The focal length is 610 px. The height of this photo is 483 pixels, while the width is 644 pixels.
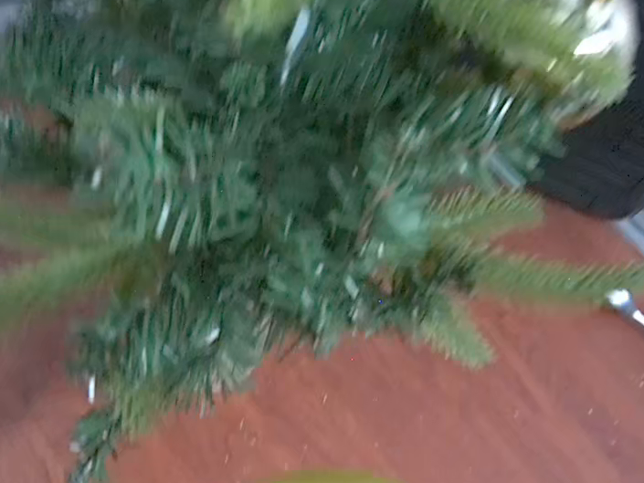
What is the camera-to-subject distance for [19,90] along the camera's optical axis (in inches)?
10.32

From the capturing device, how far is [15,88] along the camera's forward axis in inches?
10.30

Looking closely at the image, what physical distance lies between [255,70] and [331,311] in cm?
8.2

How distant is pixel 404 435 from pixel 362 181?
28.4 cm

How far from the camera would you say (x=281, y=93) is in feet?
0.710

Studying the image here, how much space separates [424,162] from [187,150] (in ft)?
0.276

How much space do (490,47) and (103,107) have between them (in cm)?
13.2

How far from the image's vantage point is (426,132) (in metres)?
0.224

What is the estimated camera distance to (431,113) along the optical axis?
22.5 cm

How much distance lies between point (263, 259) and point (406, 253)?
0.162ft

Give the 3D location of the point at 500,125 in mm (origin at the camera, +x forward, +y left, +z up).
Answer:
(225, -65, 39)

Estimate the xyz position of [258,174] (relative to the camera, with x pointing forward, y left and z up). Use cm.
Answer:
(21.8, 2.2, 2.1)

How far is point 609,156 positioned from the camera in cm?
60.5

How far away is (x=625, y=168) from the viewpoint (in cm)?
61.0

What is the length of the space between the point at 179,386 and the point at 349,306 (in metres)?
0.071

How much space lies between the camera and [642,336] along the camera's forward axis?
56.1cm

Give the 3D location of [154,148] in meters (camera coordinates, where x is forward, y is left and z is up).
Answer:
(0.193, 0.051, 0.026)

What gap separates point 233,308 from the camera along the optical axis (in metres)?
0.229
